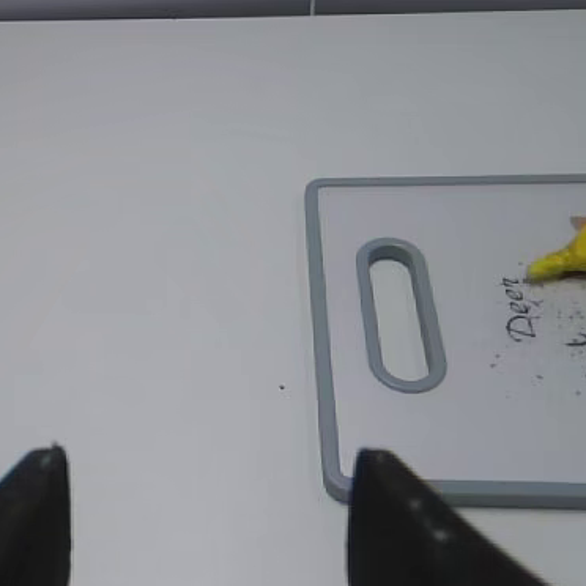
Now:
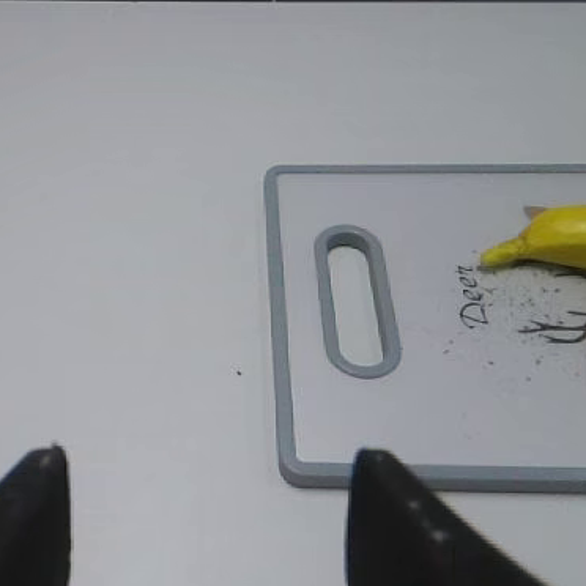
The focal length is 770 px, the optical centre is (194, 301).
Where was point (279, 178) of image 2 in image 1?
[320, 191]
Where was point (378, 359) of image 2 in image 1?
[423, 374]
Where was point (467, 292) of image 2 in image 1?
[513, 304]
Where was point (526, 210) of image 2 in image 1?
[574, 220]
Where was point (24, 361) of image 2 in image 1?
[69, 375]
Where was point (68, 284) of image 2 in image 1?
[111, 299]
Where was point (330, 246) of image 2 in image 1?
[372, 259]
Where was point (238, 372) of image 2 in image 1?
[281, 387]
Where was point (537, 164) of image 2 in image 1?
[584, 174]
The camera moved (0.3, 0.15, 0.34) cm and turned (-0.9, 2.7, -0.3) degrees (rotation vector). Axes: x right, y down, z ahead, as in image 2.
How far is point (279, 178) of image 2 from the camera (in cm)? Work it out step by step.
Match in image 1: (320, 191)
Lens distortion: small
With the camera's turn undone = (320, 191) rotated by (0.9, -2.7, 0.3) degrees = (284, 180)
Disparity in x = 284 - 279 = 5 px, too small to triangulate
Depth ≈ 50.8 cm
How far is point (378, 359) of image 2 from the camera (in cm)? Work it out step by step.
Match in image 1: (423, 374)
Lens distortion: small
With the camera's turn undone = (423, 374) rotated by (0.9, -2.7, 0.3) degrees = (383, 362)
Disparity in x = 383 - 378 = 5 px, too small to triangulate
Depth ≈ 41.2 cm
